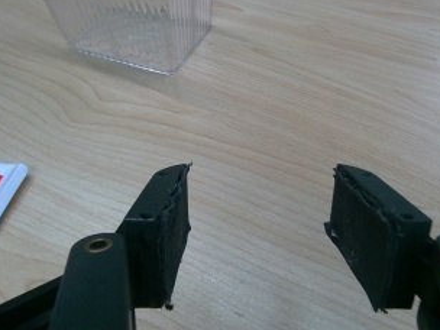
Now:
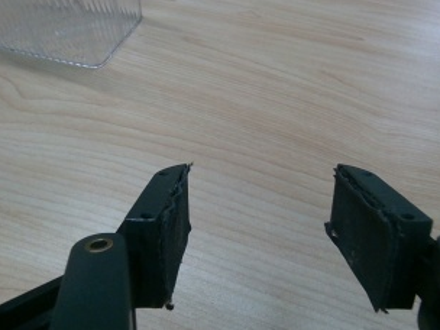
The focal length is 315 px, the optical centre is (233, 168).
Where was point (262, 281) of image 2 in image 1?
[345, 306]
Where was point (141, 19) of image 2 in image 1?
[210, 28]
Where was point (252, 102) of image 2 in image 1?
[325, 118]
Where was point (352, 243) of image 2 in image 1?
on the gripper
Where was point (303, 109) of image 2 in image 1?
[377, 129]
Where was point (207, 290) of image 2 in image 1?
[289, 310]
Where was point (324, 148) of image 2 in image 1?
[402, 171]
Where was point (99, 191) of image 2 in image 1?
hidden
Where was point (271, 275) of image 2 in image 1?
[353, 301]
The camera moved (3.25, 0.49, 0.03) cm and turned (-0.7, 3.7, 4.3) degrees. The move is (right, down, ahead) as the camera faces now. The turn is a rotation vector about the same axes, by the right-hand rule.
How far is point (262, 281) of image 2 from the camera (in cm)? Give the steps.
Same point in image 1: (345, 306)
Lens distortion: small
Without the rotation = (345, 306) rotated by (0.7, -3.7, -4.3) degrees = (332, 291)
Disparity in x = 332 − 262 = 70 px
Pixels from centre = 332 − 233 = 99 px
Depth = (focal length × move right − pixels from centre × move ahead) ÷ disparity = (315 × 3.25 − 99 × 0.03) ÷ 70 = (1023.75 − 2.97) ÷ 70 = 1020.78 ÷ 70 = 14.6 cm
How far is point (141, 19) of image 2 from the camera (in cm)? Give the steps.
Same point in image 1: (210, 28)
Lens distortion: small
Without the rotation = (210, 28) rotated by (0.7, -3.7, -4.3) degrees = (178, 25)
Disparity in x = 178 − 141 = 37 px
Pixels from centre = 178 − 233 = -55 px
Depth = (focal length × move right − pixels from centre × move ahead) ÷ disparity = (315 × 3.25 − (-55) × 0.03) ÷ 37 = (1023.75 − (-1.65)) ÷ 37 = 1025.4 ÷ 37 = 27.7 cm
